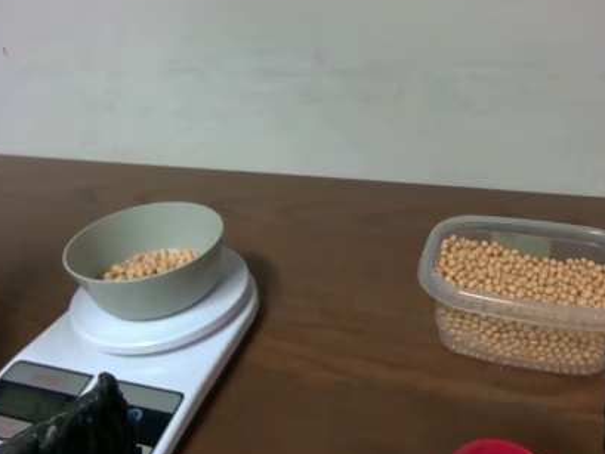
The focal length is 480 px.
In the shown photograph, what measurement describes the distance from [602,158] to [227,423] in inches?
19.88

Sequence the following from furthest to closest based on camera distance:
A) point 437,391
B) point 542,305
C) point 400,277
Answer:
point 400,277 > point 437,391 > point 542,305

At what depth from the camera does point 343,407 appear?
0.33m

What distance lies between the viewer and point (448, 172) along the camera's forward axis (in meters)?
0.61

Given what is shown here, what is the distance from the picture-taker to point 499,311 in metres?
0.30

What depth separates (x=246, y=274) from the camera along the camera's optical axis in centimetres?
41.5

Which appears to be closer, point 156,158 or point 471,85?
point 471,85

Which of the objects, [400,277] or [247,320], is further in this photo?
[400,277]

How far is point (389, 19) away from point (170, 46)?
0.29m

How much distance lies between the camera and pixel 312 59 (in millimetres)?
600

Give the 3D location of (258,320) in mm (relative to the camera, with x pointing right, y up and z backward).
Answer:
(-37, -80, -418)

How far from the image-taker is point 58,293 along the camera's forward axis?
1.581ft

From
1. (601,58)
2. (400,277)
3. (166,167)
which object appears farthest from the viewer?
(166,167)

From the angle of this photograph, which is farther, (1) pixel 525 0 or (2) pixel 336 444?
(1) pixel 525 0

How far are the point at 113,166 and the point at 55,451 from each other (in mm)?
746

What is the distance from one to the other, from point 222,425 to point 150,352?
0.248 feet

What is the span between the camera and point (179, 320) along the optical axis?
0.37m

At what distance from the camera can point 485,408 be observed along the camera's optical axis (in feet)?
1.02

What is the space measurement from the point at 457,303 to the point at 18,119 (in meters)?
0.78

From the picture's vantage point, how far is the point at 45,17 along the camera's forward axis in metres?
0.70

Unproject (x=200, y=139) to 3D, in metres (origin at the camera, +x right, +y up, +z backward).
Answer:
(-0.143, 0.125, -0.712)

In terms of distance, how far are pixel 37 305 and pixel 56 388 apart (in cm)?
14.9

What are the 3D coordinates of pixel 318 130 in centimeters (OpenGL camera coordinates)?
(2.4, 12.7, -64.2)
